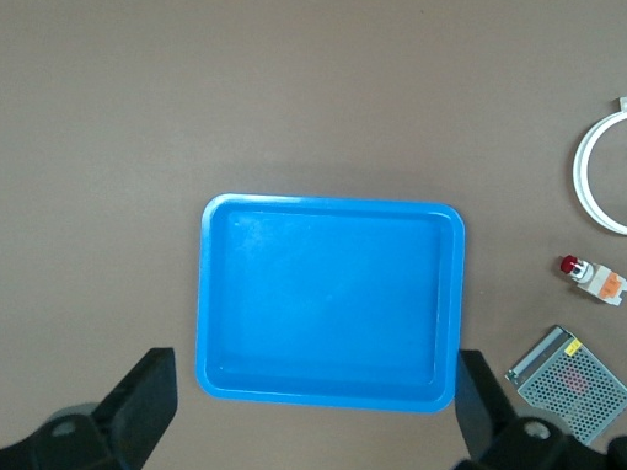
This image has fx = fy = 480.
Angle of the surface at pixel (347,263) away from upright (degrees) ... 90
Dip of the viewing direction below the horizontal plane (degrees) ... 83
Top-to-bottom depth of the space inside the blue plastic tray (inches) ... 1.0
